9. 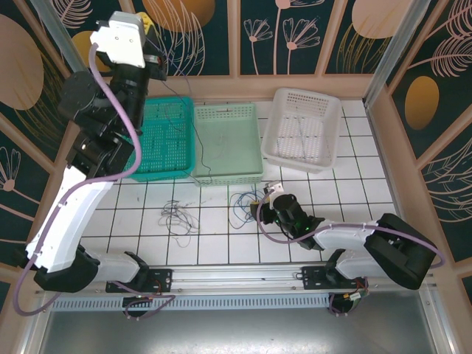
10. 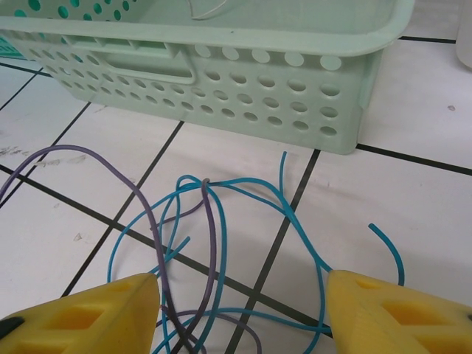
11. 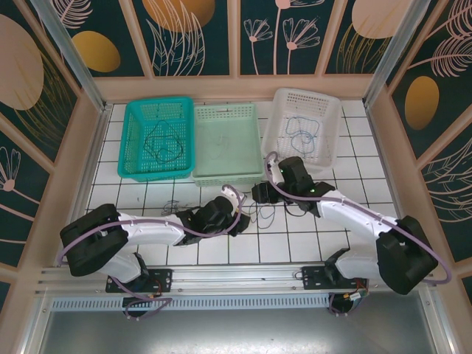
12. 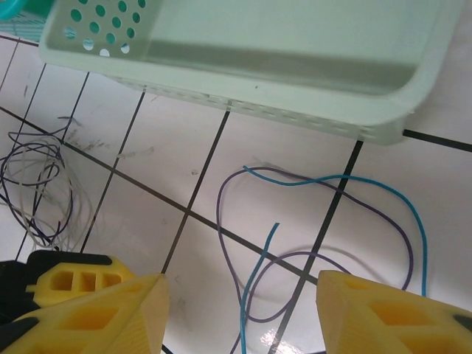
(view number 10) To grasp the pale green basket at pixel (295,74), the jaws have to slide right.
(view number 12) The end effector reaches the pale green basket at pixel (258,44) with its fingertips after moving 1 centimetre right, 7 centimetres up and 18 centimetres forward.
